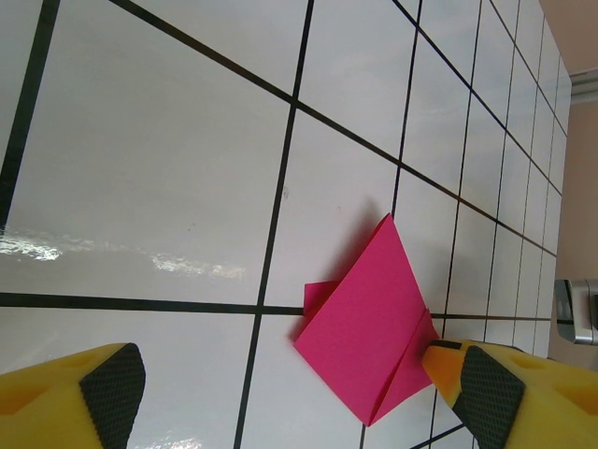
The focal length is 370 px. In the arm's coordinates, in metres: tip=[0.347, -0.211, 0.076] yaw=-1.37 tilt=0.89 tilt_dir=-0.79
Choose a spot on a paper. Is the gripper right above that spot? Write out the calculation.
Paper: at (364, 339)
Going straight down, the gripper lands at: (175, 313)
Gap right in the picture ≈ 0.118 m
Gap up in the picture ≈ -0.036 m
Picture right, in the arm's axes = (cos(yaw), sin(yaw)) = (cos(-1.37), sin(-1.37)) = (0.199, -0.980)
Picture up, in the arm's axes = (-sin(yaw), cos(yaw)) = (0.980, 0.199)
Move = gap right × picture right + gap up × picture up = 0.118 × (0.199, -0.980) + (-0.036) × (0.980, 0.199) = (-0.012, -0.123) m
Target = tip + move = (0.347, -0.211) + (-0.012, -0.123) = (0.335, -0.334) m
Length of the move = √((-0.012)² + (-0.123)²) = 0.124 m
Lined up (within 0.02 m)? 0.124 ≥ 0.02, so no
